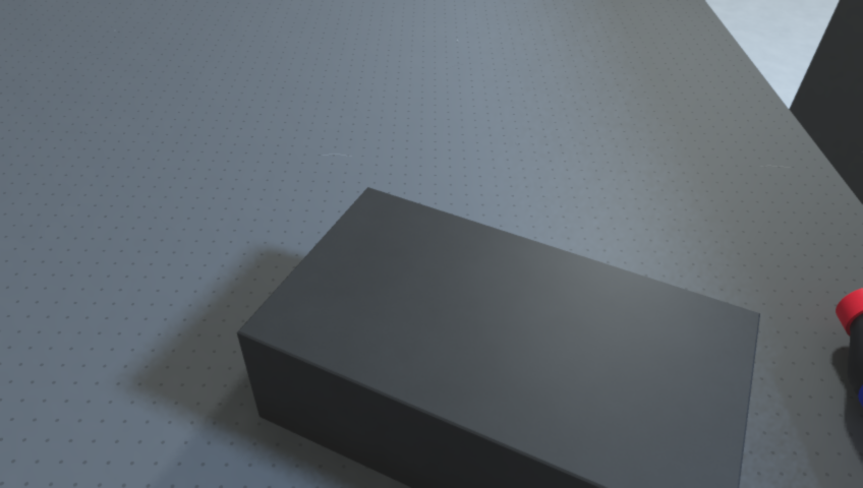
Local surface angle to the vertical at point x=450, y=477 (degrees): 0
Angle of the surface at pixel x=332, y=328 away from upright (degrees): 90
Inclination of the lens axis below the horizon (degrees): 43
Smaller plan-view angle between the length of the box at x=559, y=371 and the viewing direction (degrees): 66
